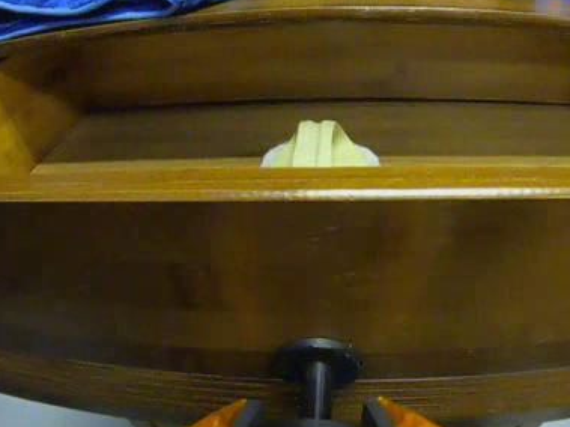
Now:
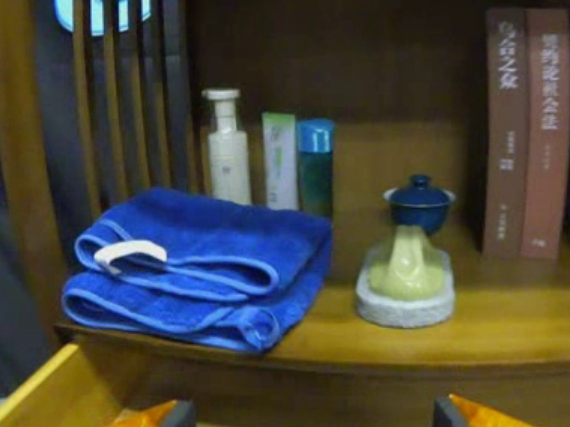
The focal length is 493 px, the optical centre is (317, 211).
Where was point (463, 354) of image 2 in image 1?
[404, 5]
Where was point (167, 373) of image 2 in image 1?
[87, 125]
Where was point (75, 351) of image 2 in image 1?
out of view
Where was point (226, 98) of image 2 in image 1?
out of view
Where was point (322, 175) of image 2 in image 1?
out of view
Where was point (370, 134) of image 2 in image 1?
out of view
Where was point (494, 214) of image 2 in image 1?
out of view
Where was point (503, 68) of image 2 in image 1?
out of view
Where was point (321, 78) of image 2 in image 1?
out of view
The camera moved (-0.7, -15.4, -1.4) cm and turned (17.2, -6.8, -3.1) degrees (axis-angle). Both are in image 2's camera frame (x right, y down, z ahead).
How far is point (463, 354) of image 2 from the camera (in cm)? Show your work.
Match in image 1: (404, 5)
Lens distortion: too large to triangulate
Estimated depth ≈ 29.6 cm
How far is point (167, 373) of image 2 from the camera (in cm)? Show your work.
Match in image 1: (87, 125)
Lens distortion: too large to triangulate
Estimated depth ≈ 44.4 cm
